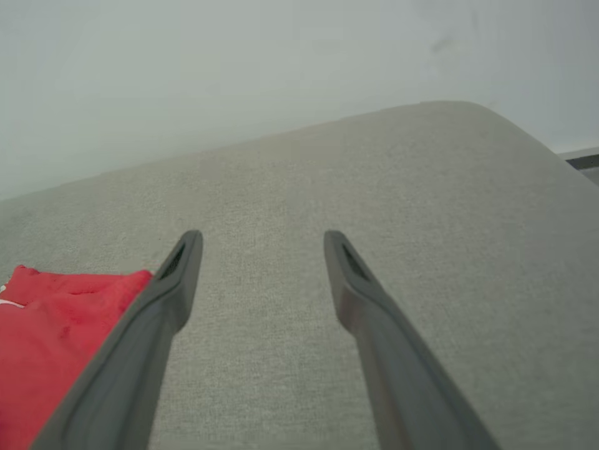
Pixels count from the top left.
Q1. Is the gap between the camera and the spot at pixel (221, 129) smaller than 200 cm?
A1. yes

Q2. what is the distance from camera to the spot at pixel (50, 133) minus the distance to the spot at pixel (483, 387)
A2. Estimated 39.2 cm.

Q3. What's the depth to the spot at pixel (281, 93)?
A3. 60.2 cm.

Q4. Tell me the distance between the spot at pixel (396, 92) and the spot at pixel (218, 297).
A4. The distance is about 56.0 cm.

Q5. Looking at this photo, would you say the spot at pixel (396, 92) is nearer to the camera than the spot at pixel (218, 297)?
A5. no

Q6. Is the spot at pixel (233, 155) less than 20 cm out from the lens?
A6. no

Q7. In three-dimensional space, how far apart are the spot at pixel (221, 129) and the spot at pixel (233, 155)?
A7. Roughly 23.5 cm in a straight line.

